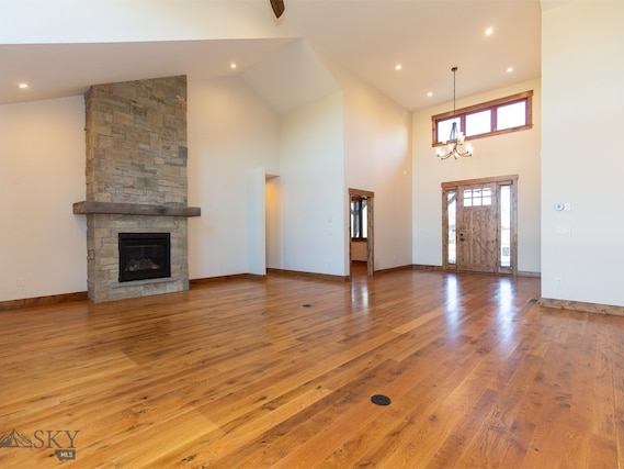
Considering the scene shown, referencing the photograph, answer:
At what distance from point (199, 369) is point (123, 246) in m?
3.80

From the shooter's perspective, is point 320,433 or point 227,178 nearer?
point 320,433

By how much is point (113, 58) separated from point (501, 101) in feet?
28.2

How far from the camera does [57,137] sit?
16.4 ft

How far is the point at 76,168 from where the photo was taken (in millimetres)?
5185

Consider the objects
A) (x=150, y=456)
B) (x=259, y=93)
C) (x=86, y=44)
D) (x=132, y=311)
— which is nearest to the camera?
(x=150, y=456)

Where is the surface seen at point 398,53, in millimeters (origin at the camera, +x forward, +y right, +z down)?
(6567, 1756, -3702)

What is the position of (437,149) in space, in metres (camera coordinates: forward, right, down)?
(9.30, 3.58, -2.43)

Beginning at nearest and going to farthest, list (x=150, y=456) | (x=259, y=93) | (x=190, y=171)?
(x=150, y=456)
(x=190, y=171)
(x=259, y=93)

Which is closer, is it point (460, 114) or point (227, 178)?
point (227, 178)

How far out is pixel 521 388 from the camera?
2339 mm

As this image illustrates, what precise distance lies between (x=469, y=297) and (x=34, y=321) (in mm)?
6495

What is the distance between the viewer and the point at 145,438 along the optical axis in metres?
1.68

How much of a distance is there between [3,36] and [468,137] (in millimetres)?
9394

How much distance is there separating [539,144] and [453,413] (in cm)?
795

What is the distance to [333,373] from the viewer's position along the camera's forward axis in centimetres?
251

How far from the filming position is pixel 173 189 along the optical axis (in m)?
6.09

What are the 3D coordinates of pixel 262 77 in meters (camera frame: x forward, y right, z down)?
(7.41, -1.18, -3.70)

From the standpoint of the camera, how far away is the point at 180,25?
439cm

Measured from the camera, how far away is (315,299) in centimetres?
532

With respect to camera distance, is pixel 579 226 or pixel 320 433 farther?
pixel 579 226

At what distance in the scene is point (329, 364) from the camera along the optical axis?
270 centimetres

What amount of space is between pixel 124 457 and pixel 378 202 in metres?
7.64
